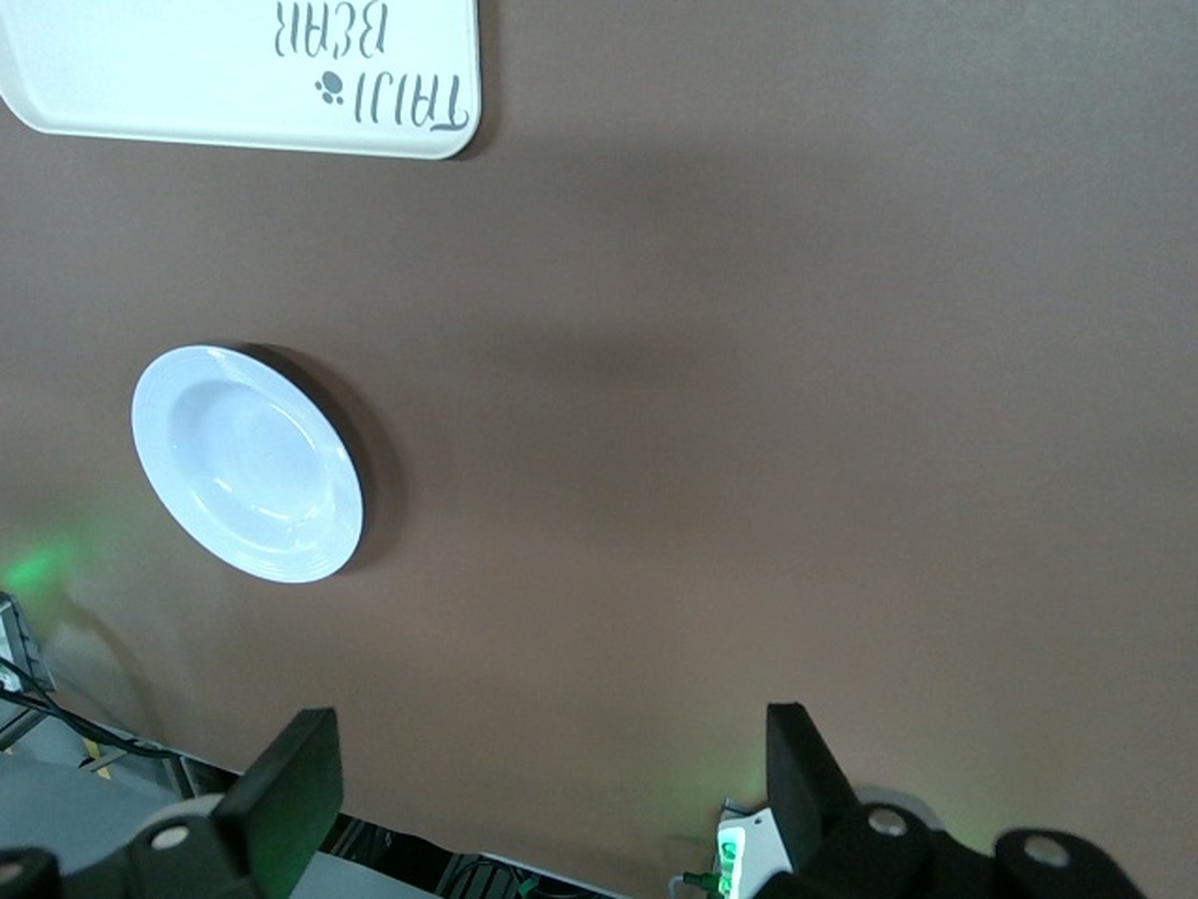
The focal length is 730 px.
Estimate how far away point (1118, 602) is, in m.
0.46
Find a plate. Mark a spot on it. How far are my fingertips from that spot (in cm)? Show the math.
Where the fingertips would meet: pixel (556, 716), depth: about 16.4 cm
Plate: pixel (248, 463), depth: about 63.0 cm
Ahead = object depth - fingertip depth = 63.0 - 16.4 = 46.6 cm
Right of the fingertips: about -30.0 cm
Down from the fingertips: about -5.0 cm
Total distance = sqrt(ahead^2 + right^2 + down^2) = sqrt(46.6^2 + (-30.0)^2 + (-5.0)^2) = 55.6 cm
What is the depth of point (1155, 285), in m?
0.38
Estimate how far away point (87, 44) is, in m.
0.50
